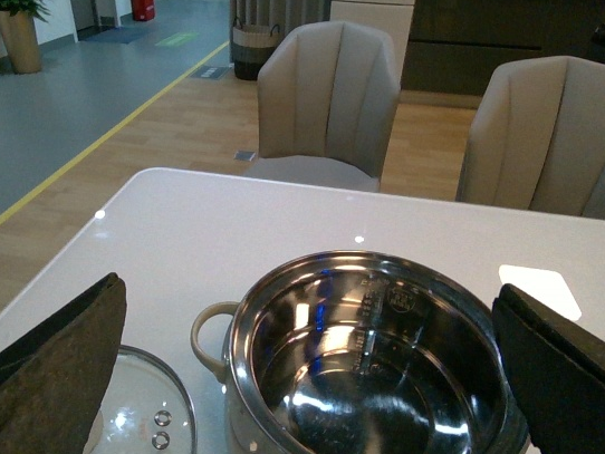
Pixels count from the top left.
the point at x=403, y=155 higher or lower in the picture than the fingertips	Higher
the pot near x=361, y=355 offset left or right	Right: 3.5 inches
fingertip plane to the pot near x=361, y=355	9.4 inches
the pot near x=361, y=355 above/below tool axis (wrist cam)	Down: 11.7 inches
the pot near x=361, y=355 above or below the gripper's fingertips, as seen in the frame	Below
